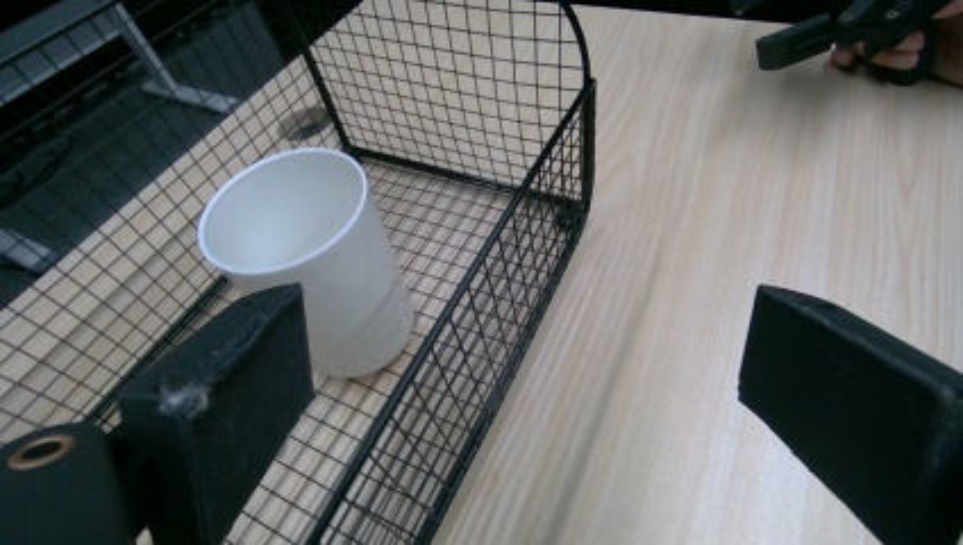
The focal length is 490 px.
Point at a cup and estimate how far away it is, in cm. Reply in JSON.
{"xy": [312, 257], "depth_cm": 18.3}
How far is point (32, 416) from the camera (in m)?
0.289
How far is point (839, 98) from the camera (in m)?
0.365
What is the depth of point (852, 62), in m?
0.384
